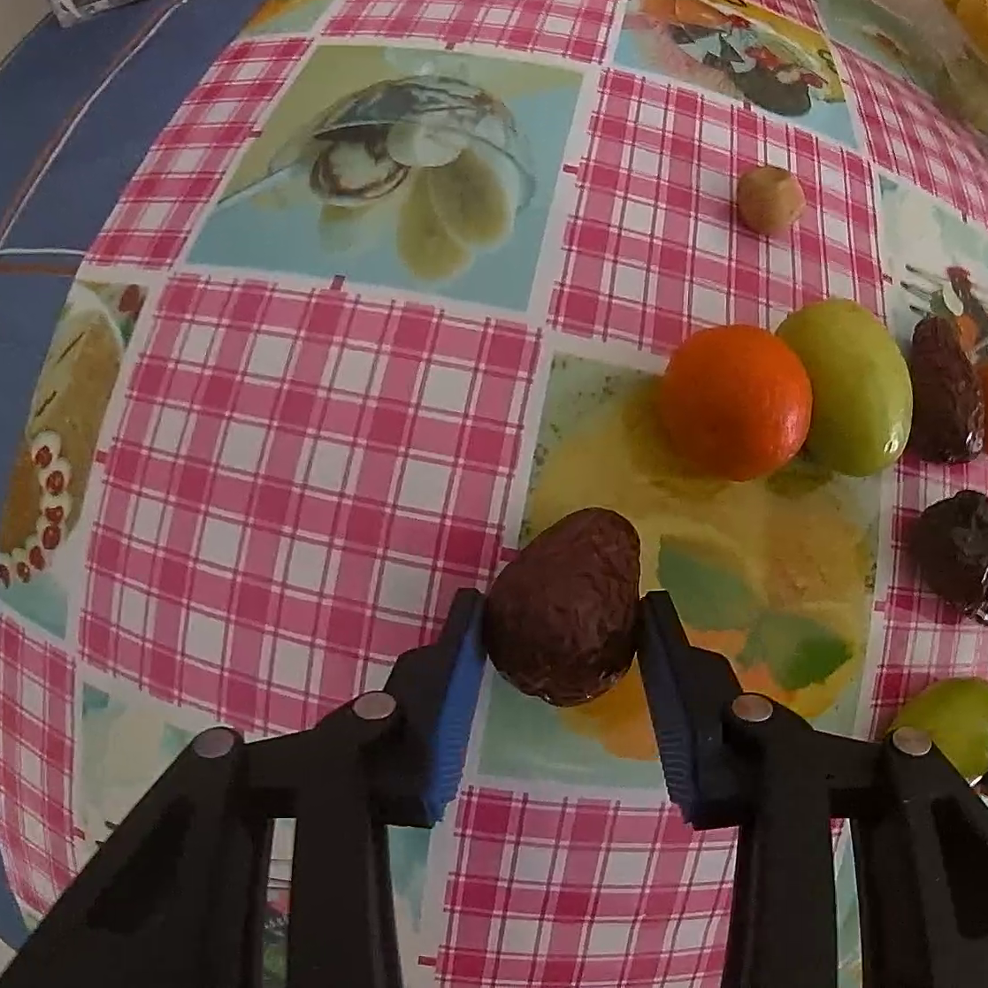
Input: A scanner reads this picture one horizontal line at a time, beginning with the top line. Which of the dark brown wrinkled avocado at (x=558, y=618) or the small orange at (x=735, y=394) does it reach first?
A) the small orange B) the dark brown wrinkled avocado
Output: A)
Input: If the image were displayed upside down on a monitor, which of the small orange at (x=735, y=394) or the dark brown wrinkled avocado would a viewer see further up the screen?
A) the dark brown wrinkled avocado B) the small orange
Output: A)
Input: Suppose the photo fades out column by column, beginning on the left. Is the green fruit at (x=853, y=363) gone before the middle of the picture?
A) no B) yes
Output: A)
Input: Suppose a bug flipped the camera feed horizontally. Would the green fruit at (x=853, y=363) then show up to the right or left of the dark brown wrinkled avocado?
A) left B) right
Output: A)
Input: In the picture, if the dark brown wrinkled avocado slid a little to the right, would the sideways gap between the dark brown wrinkled avocado and the small orange at (x=735, y=394) widen?
A) yes B) no
Output: B)
